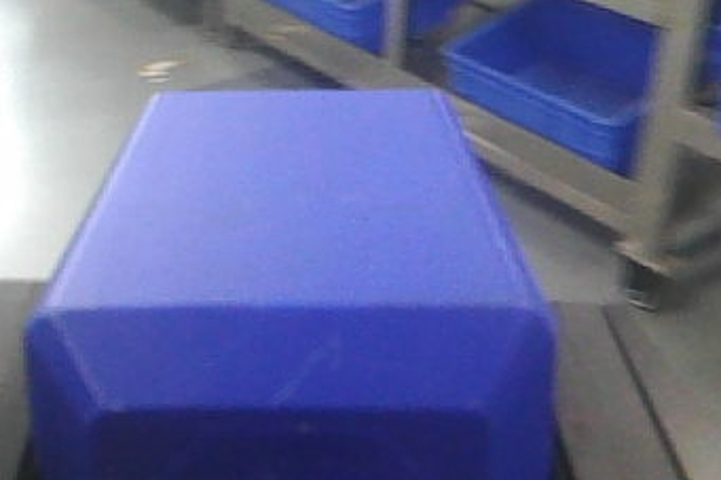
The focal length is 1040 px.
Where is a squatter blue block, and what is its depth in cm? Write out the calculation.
Position in the image: (294, 341)
Opposite edges: (32, 391), (550, 391)
Apparent size = 550 - 32 = 518 px
Real size ~ 4.2 cm
Distance = focal length * real size / apparent size = 1040 * 4.2 / 518 = 8.4 cm
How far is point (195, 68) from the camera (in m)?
2.775
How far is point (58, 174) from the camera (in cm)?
226.1
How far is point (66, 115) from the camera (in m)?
2.518
